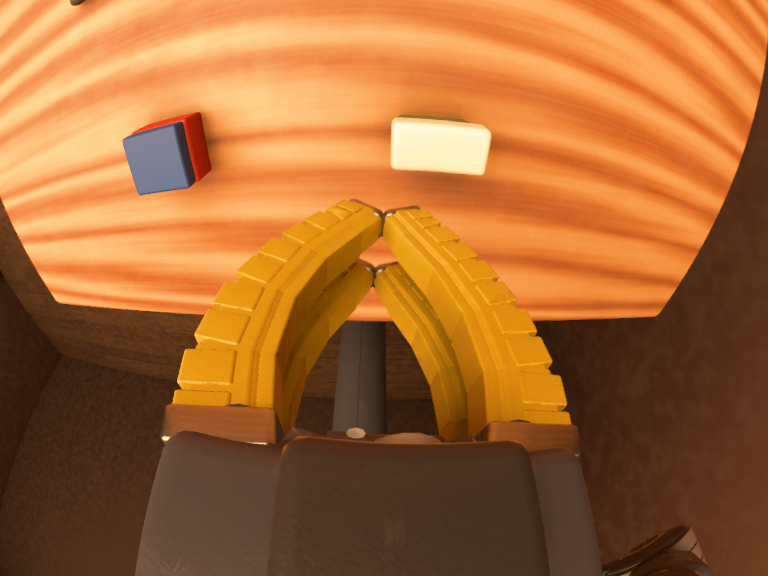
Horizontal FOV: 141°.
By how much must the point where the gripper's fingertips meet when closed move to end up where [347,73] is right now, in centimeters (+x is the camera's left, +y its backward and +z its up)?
(2.3, -3.6, 13.1)

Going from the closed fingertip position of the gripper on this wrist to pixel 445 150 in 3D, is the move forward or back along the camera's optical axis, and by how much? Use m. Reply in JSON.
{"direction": "forward", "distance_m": 0.029}

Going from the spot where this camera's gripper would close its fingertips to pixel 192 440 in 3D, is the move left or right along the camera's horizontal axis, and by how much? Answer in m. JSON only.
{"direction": "left", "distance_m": 0.033}

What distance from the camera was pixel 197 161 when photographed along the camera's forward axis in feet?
0.65

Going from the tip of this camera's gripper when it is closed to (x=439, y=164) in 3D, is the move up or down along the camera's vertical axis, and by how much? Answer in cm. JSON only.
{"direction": "up", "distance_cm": 5.7}

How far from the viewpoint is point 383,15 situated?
0.15m

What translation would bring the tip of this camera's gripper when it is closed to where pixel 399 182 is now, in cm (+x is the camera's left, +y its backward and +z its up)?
(-1.5, -9.5, 6.6)

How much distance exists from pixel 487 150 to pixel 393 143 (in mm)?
59

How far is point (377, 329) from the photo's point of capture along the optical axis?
0.99m

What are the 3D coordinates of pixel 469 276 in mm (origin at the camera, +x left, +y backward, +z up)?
(-28, -100, 4)

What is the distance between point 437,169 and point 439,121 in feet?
0.10

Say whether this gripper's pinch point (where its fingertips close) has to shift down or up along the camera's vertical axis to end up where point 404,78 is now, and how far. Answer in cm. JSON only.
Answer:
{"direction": "up", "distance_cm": 12.8}

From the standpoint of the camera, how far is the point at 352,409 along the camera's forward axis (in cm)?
76.6

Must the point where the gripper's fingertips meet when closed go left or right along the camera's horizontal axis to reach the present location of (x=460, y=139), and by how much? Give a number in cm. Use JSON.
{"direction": "right", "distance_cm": 4.9}

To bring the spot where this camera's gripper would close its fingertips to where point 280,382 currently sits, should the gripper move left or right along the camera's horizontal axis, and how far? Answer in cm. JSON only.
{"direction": "left", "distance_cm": 2.3}

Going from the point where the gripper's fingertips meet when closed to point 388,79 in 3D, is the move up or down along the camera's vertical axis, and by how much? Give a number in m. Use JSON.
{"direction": "up", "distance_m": 0.127}

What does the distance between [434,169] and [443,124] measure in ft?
0.10

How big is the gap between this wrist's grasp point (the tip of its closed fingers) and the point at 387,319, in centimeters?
21.3

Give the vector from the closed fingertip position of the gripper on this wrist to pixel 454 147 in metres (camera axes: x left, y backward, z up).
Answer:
(-0.046, -0.027, 0.066)

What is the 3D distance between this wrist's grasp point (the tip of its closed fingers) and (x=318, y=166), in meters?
0.12
